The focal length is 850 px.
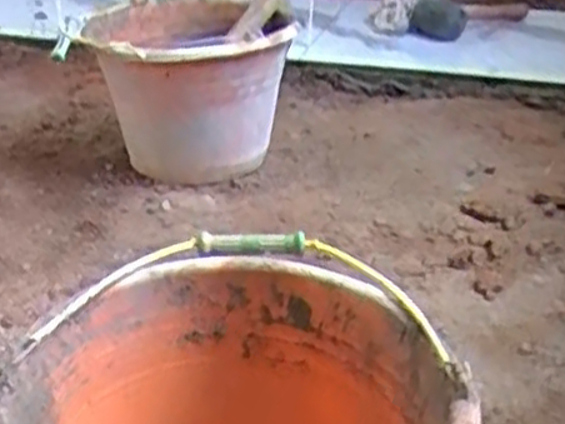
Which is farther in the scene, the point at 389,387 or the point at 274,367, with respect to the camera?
the point at 274,367

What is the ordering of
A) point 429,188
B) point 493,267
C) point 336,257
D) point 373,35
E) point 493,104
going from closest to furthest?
1. point 336,257
2. point 493,267
3. point 429,188
4. point 493,104
5. point 373,35

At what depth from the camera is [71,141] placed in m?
1.209

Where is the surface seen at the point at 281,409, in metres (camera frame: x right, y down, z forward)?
(0.000, 0.141, 0.613)

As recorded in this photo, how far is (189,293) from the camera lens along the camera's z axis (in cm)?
60.8

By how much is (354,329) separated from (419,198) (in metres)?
0.511

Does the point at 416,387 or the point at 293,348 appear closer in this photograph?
the point at 416,387

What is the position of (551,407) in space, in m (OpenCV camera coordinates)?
(0.239, 0.173, 0.767)

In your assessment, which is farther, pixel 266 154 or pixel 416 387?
pixel 266 154

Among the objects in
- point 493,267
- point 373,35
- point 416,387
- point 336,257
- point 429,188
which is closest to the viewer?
point 416,387

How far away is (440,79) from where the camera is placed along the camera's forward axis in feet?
4.270

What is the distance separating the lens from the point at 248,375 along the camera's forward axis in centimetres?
62.5

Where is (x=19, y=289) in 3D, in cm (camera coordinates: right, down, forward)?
(-27.8, 8.2, 89.5)

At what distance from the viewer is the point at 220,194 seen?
1.066m

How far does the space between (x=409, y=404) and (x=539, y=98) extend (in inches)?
33.64

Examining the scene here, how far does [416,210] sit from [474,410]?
0.590m

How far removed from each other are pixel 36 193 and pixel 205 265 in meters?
0.535

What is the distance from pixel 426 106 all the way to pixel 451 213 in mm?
315

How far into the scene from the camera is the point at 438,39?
4.321 ft

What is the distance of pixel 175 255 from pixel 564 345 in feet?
1.445

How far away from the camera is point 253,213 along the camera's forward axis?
1030 mm

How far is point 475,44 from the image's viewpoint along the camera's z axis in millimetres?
1357

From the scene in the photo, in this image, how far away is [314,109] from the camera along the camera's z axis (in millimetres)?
1319
